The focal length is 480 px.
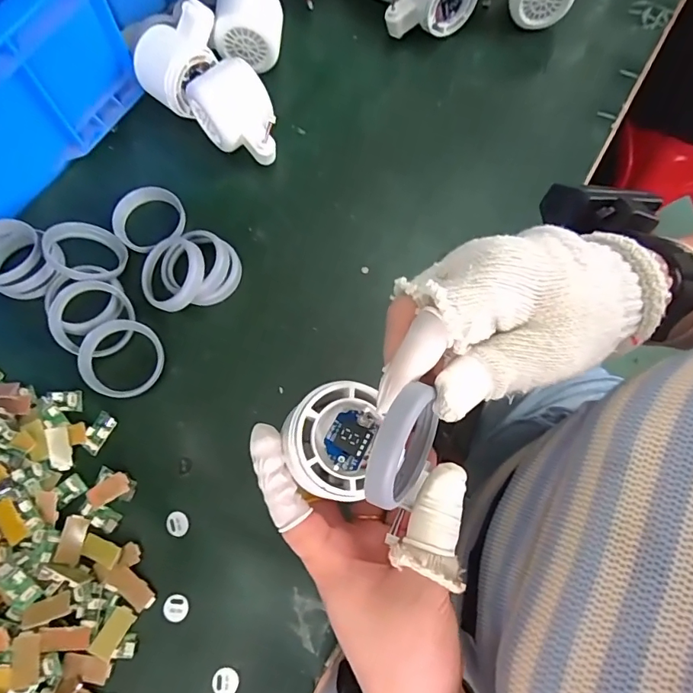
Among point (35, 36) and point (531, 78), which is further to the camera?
point (531, 78)

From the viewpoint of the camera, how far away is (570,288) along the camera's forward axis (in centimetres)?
20.7

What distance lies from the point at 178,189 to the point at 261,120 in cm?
9.5

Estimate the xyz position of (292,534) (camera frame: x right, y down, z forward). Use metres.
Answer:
(-0.027, 0.094, 0.230)

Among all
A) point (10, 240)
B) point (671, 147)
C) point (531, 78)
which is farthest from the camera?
point (671, 147)

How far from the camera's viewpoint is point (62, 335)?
376 mm

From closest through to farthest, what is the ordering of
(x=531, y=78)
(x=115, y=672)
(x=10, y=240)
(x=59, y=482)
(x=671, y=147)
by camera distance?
1. (x=115, y=672)
2. (x=59, y=482)
3. (x=10, y=240)
4. (x=531, y=78)
5. (x=671, y=147)

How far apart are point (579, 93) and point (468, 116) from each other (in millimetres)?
107

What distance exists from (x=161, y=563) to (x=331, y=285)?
24.4 centimetres

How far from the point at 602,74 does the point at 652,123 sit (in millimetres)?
495

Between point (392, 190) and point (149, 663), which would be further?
point (392, 190)

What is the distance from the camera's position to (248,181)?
436 millimetres

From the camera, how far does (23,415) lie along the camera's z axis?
362 mm

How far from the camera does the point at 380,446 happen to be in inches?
7.58

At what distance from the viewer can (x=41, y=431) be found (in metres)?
0.357

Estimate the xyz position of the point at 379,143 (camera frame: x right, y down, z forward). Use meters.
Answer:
(0.030, -0.182, 0.442)

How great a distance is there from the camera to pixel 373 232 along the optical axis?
0.411m

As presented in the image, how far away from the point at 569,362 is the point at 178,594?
11.42 inches

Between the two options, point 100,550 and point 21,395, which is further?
point 21,395

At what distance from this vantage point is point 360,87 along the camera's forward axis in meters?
0.470

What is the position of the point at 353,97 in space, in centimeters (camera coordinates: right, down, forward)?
(0.7, -23.5, 46.8)

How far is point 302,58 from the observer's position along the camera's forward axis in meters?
0.489

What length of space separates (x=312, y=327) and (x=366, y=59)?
0.928 ft
